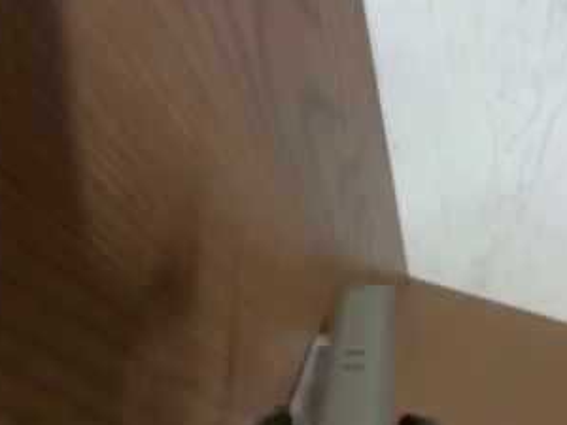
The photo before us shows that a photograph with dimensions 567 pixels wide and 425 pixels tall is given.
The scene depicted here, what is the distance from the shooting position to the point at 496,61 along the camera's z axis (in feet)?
1.52

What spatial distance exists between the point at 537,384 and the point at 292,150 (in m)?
0.69

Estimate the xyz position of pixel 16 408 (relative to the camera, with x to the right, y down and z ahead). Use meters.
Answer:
(-0.099, 0.074, 0.243)

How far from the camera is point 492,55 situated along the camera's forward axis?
0.46m

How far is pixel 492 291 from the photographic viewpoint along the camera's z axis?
95.1cm

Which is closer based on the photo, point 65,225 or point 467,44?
point 65,225

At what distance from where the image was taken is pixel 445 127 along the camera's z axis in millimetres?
579

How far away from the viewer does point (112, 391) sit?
11.79 inches

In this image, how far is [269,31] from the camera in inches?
13.39

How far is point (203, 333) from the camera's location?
1.219ft

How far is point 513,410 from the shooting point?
0.90 meters

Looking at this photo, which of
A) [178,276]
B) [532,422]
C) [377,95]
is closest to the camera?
[178,276]

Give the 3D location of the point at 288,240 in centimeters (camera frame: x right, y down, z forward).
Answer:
(0.5, 2.1, 46.0)

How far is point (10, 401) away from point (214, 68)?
0.17 m

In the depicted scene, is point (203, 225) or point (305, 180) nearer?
point (203, 225)

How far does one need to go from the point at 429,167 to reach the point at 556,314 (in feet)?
1.43

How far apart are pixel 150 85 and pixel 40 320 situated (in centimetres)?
10.1

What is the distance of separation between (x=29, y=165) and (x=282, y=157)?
8.30 inches

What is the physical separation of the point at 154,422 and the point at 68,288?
0.13 m

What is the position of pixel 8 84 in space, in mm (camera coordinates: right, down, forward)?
(-82, -39, 199)

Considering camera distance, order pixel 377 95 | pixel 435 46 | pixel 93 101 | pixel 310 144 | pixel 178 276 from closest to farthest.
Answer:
pixel 93 101 < pixel 178 276 < pixel 310 144 < pixel 435 46 < pixel 377 95

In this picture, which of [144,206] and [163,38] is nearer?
[163,38]

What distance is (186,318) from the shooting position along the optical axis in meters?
0.35
